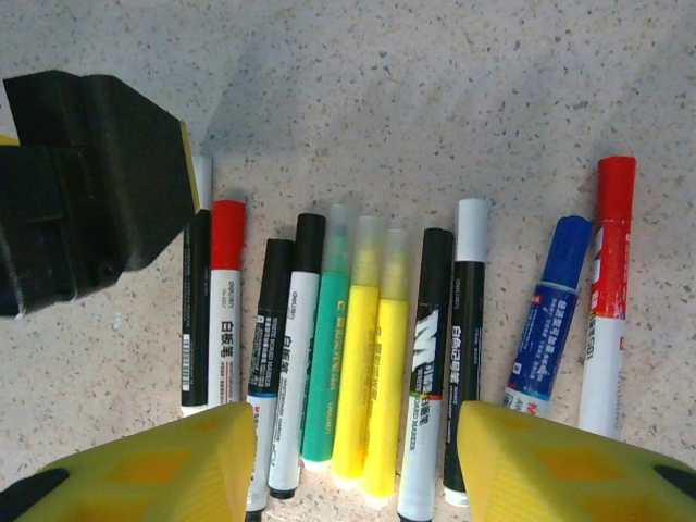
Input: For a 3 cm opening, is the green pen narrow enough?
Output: Yes
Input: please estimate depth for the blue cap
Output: Looks like 19.4 cm.
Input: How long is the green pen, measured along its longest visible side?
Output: My estimate is 13.2 cm.
